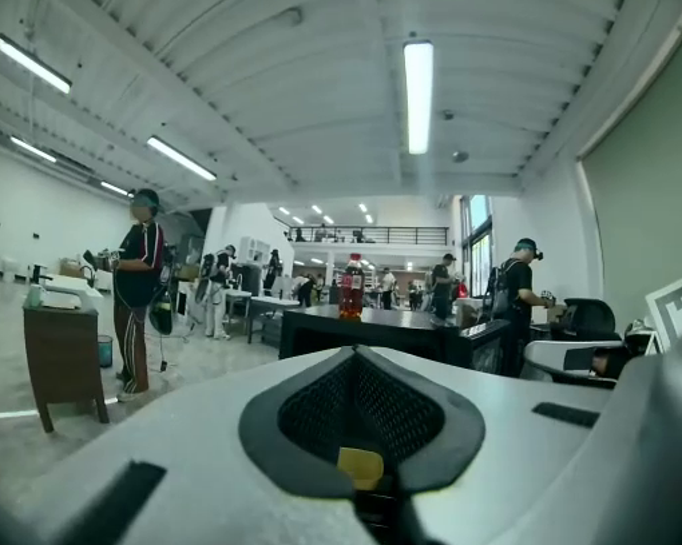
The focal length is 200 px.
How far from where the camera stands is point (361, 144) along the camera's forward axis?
224.4cm

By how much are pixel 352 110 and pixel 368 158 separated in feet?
2.935

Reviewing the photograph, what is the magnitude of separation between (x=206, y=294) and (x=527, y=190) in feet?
17.470

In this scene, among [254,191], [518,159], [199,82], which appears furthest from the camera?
[254,191]

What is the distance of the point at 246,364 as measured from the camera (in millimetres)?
2280

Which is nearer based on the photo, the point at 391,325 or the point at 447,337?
the point at 447,337

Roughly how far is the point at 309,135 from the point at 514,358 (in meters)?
3.164

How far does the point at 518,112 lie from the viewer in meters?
1.217

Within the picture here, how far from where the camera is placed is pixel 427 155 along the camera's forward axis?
229.2 cm

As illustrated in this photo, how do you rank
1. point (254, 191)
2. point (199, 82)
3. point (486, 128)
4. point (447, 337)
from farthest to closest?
point (254, 191) → point (486, 128) → point (199, 82) → point (447, 337)

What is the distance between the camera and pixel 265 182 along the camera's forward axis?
11.310 ft

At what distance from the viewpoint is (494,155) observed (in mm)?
1983

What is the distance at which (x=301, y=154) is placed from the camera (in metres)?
2.559

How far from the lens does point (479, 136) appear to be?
1.730m

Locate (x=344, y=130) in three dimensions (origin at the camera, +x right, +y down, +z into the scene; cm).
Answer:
(3.0, -164.7, 199.7)

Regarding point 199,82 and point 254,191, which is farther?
point 254,191

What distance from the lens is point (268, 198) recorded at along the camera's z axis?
11.830 feet

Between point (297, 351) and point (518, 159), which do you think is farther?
point (518, 159)

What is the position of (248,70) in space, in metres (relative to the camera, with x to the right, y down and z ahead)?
(-0.856, -1.761, 1.178)

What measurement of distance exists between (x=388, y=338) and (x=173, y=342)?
318.3 centimetres

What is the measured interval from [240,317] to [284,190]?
2566mm

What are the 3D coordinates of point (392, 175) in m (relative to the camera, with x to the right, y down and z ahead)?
(0.821, -1.533, 2.915)

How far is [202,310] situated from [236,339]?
33.06 inches
